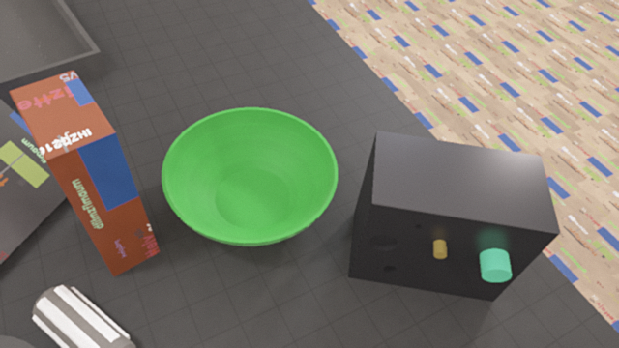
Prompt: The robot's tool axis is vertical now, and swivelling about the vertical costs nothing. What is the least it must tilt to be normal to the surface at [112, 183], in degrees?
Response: around 90°

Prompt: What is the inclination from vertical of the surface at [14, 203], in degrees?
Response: around 40°

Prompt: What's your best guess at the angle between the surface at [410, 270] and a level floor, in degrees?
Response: around 90°

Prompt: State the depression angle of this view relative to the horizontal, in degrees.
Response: around 51°

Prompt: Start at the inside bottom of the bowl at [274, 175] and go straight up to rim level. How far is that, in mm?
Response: around 37 mm

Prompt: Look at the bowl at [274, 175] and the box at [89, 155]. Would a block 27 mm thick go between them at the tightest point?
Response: no

